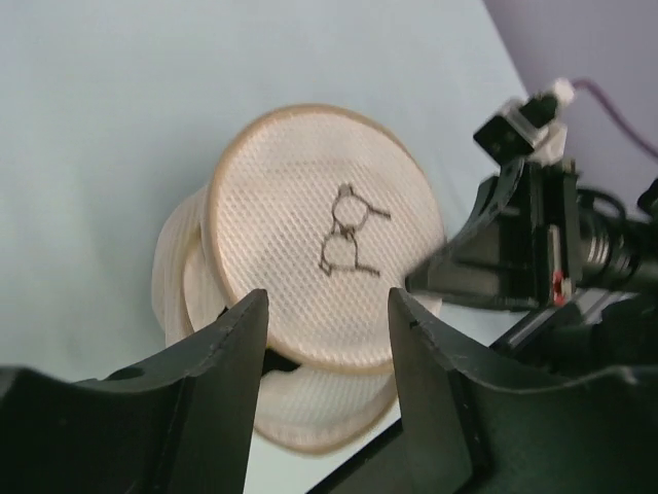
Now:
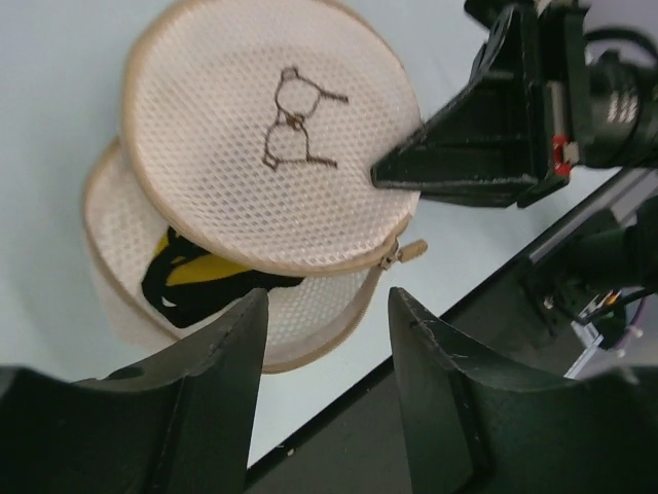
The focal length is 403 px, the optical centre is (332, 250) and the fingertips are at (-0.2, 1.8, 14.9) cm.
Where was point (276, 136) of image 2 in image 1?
[331, 244]
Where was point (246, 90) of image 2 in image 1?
[309, 202]
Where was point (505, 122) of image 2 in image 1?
[514, 252]
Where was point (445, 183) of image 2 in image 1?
[467, 297]
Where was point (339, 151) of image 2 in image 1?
[381, 261]
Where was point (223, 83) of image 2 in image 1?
[291, 195]
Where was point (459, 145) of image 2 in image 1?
[477, 265]
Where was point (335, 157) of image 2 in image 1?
[378, 267]
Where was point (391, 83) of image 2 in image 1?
[423, 205]
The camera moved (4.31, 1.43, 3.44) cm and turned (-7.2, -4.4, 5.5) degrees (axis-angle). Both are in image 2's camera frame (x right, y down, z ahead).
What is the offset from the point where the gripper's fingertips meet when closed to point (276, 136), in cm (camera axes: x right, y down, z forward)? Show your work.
In image 1: (331, 244)
Lens distortion: small
Corrected for the turn = (331, 244) rotated by (7.2, 4.4, -5.5) degrees = (359, 192)
Disparity in x = 359 - 276 = 83 px
Pixels from centre = 359 - 332 = 27 px
Depth = (focal length * move right - pixels from centre * move ahead) / disparity = (403 * 4.31 - 27 * 3.44) / 83 = (1736.93 - 92.88) / 83 = 1644.05 / 83 = 19.8 cm
Right of the camera = (x - centre x) * depth / focal length = (276 - 332) * 19.8 / 403 = -2.8 cm
Down from the camera = (y - centre y) * depth / focal length = (136 - 250) * 19.8 / 403 = -5.6 cm
From the fingertips = (right, down, depth) - fingertips = (-2.8, -5.6, 19.8) - (-0.2, 1.8, 14.9) = (-2.6, -7.4, 4.9) cm
If I closed now, would that point be between the fingertips? no
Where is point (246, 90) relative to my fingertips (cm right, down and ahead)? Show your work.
In image 1: (309, 202)
Lens distortion: small
Corrected for the turn = (309, 202) rotated by (7.2, 4.4, -5.5) degrees = (333, 151)
Disparity in x = 333 - 246 = 87 px
Pixels from centre = 333 - 332 = 1 px
Depth = (focal length * move right - pixels from centre * move ahead) / disparity = (403 * 4.31 - 1 * 3.44) / 87 = (1736.93 - 3.44) / 87 = 1733.49 / 87 = 19.9 cm
Right of the camera = (x - centre x) * depth / focal length = (246 - 332) * 19.9 / 403 = -4.2 cm
Down from the camera = (y - centre y) * depth / focal length = (90 - 250) * 19.9 / 403 = -7.9 cm
From the fingertips = (right, down, depth) - fingertips = (-4.2, -7.9, 19.9) - (-0.2, 1.8, 14.9) = (-4.0, -9.7, 5.0) cm
If I closed now, would that point be between the fingertips? no
